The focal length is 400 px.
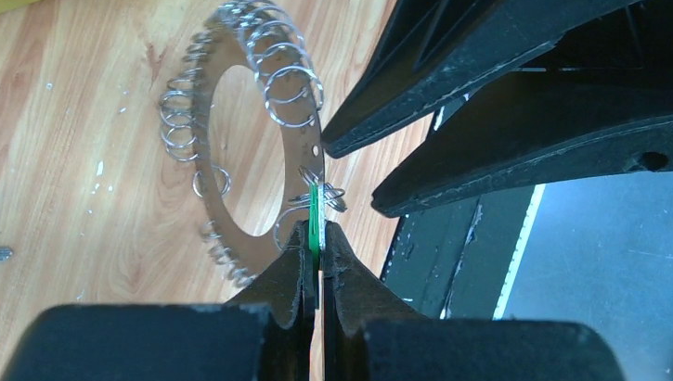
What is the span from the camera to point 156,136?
24.7 centimetres

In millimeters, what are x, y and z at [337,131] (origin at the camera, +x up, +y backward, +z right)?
(19, -125, 0)

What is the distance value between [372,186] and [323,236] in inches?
7.42

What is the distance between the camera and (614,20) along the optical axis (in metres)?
0.111

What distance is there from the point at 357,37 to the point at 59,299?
26.1cm

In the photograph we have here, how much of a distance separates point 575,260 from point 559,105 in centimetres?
32.9

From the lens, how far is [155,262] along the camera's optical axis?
0.255 metres

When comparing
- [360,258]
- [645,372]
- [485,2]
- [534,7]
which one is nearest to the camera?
[534,7]

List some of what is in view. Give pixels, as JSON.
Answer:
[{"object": "keyring", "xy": [308, 166]}]

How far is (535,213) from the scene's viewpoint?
0.366 metres

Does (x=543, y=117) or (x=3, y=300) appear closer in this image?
(x=543, y=117)

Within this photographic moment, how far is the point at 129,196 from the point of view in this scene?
0.245 metres

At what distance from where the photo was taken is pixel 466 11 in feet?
0.375

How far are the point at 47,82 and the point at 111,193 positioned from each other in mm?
72

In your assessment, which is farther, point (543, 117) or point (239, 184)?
point (239, 184)

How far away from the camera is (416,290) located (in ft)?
1.083

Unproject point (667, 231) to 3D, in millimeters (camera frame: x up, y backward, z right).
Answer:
(-43, -436, 352)

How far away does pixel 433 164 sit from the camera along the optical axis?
0.138 meters
